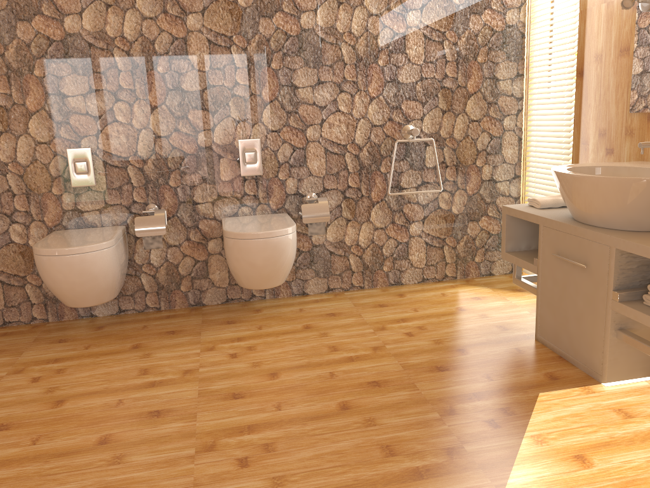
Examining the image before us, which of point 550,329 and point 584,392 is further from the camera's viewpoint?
point 550,329

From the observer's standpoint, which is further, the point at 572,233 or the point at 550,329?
the point at 550,329

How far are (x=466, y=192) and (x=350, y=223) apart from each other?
737 mm

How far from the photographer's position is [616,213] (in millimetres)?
2050

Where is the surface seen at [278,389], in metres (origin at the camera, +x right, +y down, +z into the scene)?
(-0.18, 0.57, 2.20)

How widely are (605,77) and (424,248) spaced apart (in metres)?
1.32

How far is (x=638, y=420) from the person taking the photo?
1.87 m

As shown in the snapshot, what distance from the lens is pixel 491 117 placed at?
333cm

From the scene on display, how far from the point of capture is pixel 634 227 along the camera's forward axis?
205cm

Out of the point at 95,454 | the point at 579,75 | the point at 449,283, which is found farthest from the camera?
the point at 449,283

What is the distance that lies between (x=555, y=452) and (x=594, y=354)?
59cm

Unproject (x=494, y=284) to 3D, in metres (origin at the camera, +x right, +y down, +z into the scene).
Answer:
(1.03, 0.24, 3.40)

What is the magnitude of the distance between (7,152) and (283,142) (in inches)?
55.6

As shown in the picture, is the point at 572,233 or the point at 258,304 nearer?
the point at 572,233

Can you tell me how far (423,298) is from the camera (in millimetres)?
3196

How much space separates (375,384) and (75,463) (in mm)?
1083

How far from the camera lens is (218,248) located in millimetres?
3172

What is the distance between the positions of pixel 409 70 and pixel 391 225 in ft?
2.91

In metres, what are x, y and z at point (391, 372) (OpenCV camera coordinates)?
(0.27, 0.52, 2.31)

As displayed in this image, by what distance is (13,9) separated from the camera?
274cm

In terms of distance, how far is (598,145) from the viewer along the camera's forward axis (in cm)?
277

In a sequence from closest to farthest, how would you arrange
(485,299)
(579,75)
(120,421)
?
(120,421) → (579,75) → (485,299)

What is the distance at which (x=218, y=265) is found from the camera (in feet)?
10.5
